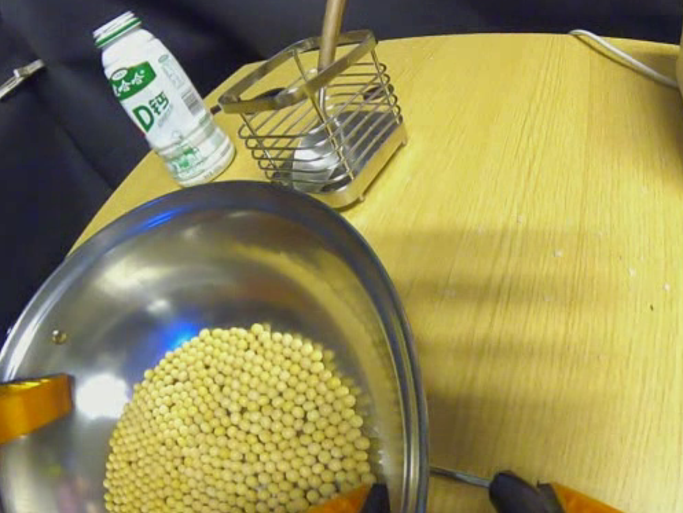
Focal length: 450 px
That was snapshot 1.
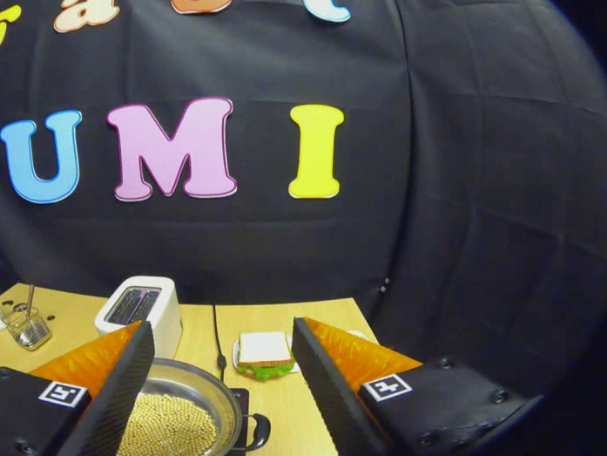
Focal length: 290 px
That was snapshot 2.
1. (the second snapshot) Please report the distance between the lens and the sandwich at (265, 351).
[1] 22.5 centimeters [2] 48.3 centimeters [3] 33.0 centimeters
2
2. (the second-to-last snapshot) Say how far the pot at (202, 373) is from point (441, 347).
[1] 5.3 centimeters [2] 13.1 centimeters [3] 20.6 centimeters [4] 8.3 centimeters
2
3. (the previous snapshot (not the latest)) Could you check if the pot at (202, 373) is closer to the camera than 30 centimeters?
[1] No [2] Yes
2
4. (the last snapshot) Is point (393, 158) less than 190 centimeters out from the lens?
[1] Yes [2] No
1
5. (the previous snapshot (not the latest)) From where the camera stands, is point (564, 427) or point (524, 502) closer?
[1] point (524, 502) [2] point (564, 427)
1
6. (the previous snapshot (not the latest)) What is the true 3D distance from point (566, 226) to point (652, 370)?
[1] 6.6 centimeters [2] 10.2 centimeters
2
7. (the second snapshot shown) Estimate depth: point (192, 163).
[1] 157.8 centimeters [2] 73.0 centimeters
2
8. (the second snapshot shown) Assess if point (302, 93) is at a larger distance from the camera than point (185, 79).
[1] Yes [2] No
1
